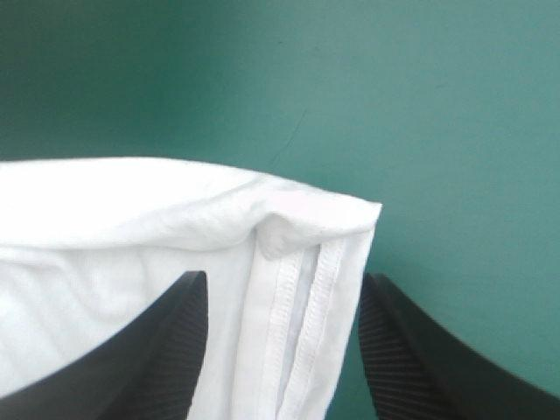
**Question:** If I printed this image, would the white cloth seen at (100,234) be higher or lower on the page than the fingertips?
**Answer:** higher

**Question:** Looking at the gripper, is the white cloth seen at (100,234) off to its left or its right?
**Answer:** left

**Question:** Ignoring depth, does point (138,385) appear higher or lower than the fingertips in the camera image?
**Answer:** lower

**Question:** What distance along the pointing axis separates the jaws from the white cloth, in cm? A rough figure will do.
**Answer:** 7

